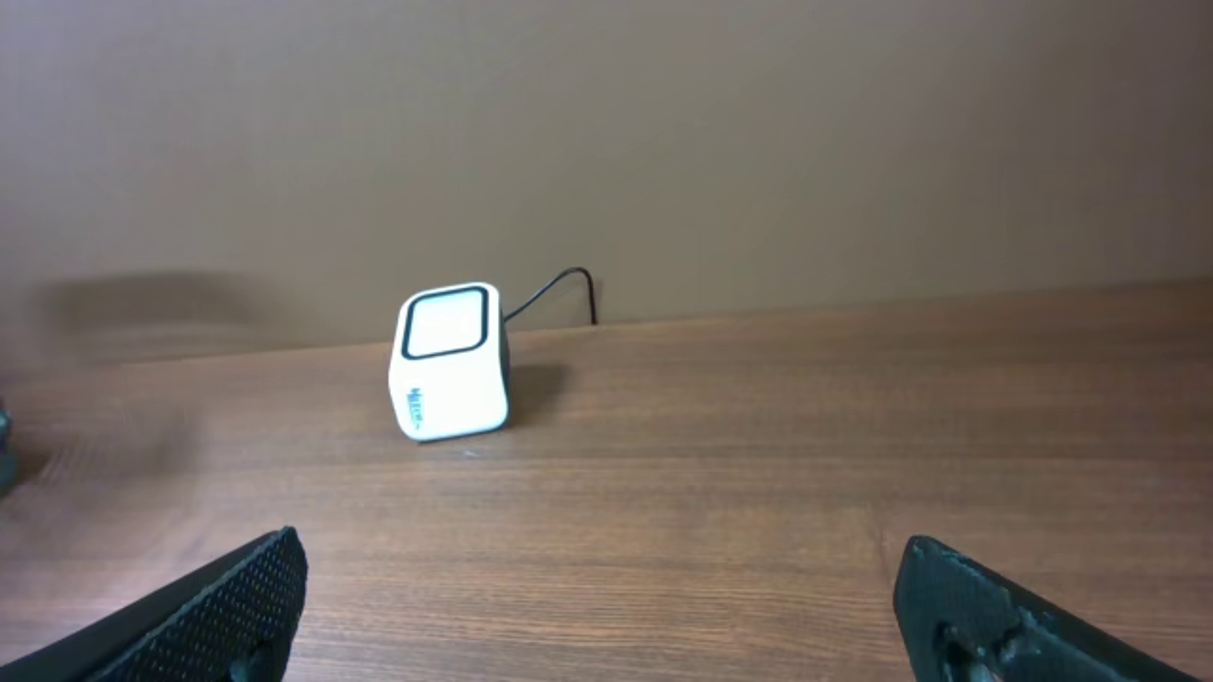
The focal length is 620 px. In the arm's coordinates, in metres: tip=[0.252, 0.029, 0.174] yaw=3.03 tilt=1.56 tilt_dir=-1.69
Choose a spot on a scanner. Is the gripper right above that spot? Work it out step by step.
Scanner: pixel (452, 364)
Where the gripper would land: below the picture
Gap right in the picture ≈ -0.137 m
Gap up in the picture ≈ 0.351 m
Picture right, in the arm's axes = (cos(yaw), sin(yaw)) = (cos(3.03), sin(3.03)) = (-0.994, 0.111)
Picture up, in the arm's axes = (-sin(yaw), cos(yaw)) = (-0.111, -0.994)
Move = gap right · picture right + gap up · picture up = -0.137 · (-0.994, 0.111) + 0.351 · (-0.111, -0.994) = (0.097, -0.364) m
Target = tip + move = (0.252, 0.029) + (0.097, -0.364) = (0.349, -0.335) m
Distance to move = √(0.097² + (-0.364)²) = 0.377 m
Lined up (within 0.02 m)? 0.377 ≥ 0.02, so no
